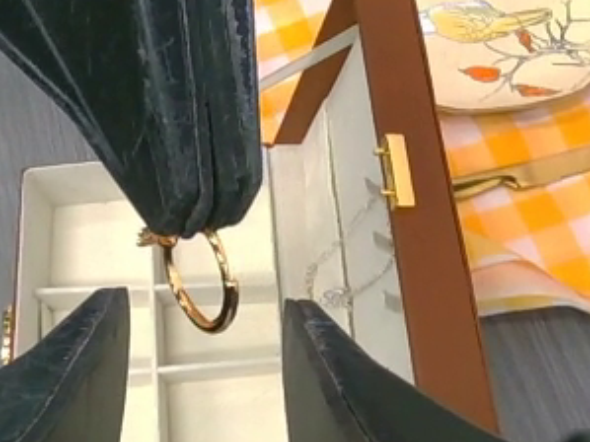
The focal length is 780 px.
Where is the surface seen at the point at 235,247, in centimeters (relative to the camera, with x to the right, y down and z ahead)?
(-4.2, 1.8, 53.5)

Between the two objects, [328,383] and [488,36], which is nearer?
[328,383]

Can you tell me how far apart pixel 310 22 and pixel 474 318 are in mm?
373

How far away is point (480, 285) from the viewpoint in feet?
1.567

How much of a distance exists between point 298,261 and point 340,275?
5.6 cm

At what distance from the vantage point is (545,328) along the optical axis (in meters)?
0.515

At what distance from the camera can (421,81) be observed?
1.109 feet

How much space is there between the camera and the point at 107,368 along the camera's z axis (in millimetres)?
121

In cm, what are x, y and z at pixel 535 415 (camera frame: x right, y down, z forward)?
(14.8, 12.0, 49.4)

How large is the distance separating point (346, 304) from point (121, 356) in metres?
0.281

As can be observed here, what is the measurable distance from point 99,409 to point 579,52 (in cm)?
54.4

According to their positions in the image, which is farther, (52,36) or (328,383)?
(52,36)

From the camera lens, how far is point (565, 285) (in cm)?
51.9

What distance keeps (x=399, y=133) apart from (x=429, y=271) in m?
0.061

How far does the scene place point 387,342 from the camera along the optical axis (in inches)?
13.81

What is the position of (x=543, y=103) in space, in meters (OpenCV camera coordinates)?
(0.176, -0.084, 0.570)

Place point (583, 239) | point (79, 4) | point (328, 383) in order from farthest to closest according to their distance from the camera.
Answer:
point (583, 239)
point (79, 4)
point (328, 383)

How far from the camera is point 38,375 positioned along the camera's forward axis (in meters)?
0.098

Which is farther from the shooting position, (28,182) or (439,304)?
(28,182)

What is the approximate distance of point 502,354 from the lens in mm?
509

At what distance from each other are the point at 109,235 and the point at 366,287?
0.754ft

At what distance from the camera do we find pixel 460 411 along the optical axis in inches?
11.10

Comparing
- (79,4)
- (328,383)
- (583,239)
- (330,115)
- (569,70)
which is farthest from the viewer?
(569,70)
